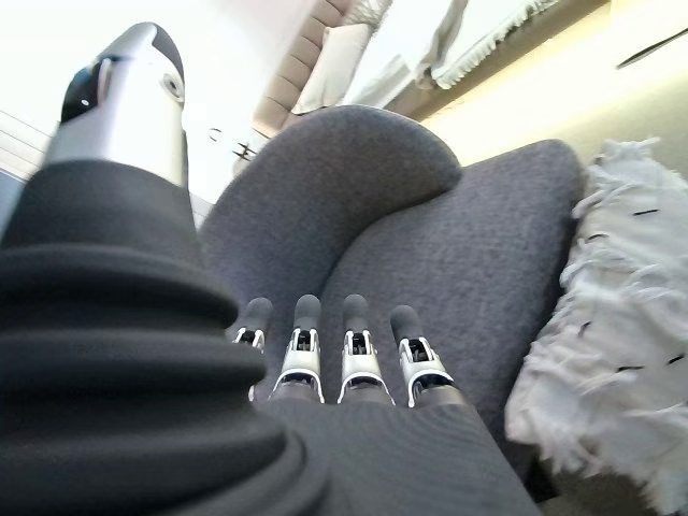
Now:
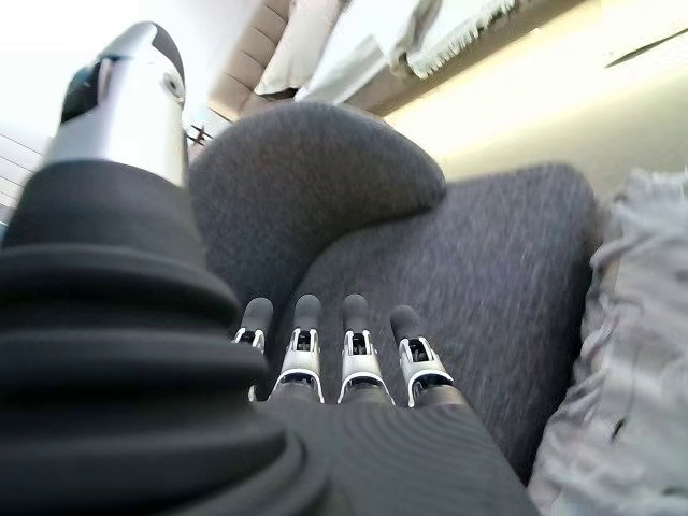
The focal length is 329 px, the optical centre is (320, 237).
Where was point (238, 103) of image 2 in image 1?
[277, 122]
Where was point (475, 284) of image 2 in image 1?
[481, 239]
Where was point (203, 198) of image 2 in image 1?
[257, 193]
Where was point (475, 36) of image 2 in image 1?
[493, 48]
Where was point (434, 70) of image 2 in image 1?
[457, 81]
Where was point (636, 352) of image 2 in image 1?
[602, 274]
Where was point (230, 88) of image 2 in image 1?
[270, 109]
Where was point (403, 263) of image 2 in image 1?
[424, 233]
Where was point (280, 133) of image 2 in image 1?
[321, 134]
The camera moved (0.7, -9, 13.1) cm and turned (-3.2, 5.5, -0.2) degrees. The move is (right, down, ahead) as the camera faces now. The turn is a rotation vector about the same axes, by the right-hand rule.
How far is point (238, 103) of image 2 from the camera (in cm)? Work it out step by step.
Match in image 1: (277, 122)
Lens distortion: small
Without the rotation = (277, 122) rotated by (3.2, -5.5, 0.2) degrees = (244, 98)
Shift in x = 244 - 238 = 6 px, too small to triangulate
Depth by eye ≈ 211.0 cm
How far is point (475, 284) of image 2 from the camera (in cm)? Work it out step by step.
Match in image 1: (481, 239)
Lens distortion: small
Without the rotation = (481, 239) rotated by (3.2, -5.5, 0.2) degrees = (444, 221)
Shift in y = 221 - 284 = -63 px
Pixels from centre = 221 - 237 = -16 px
Depth = (focal length × move down - pixels from centre × move ahead) / shift = (329 × (-9) - (-16) × 13.1) / (-63) = (-2961 - (-209.6)) / (-63) = -2751.4 / (-63) = 43.7 cm
